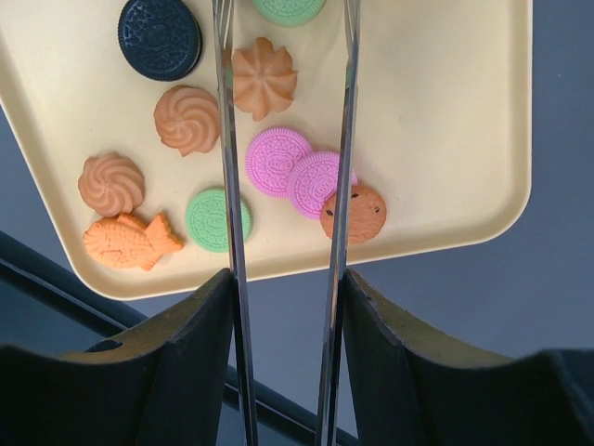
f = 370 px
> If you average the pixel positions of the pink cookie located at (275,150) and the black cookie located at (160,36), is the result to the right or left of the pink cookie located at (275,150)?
Left.
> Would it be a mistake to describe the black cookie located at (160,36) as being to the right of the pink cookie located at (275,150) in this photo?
Yes.
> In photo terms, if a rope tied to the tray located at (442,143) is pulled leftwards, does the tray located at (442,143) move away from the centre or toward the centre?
Toward the centre.
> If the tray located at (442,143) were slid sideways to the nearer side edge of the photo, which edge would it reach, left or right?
Right.
